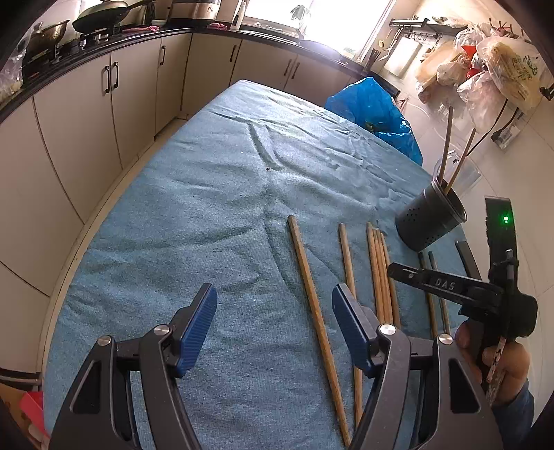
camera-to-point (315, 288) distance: 192 millimeters
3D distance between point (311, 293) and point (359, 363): 116 millimeters
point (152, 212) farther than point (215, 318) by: 26 millimeters
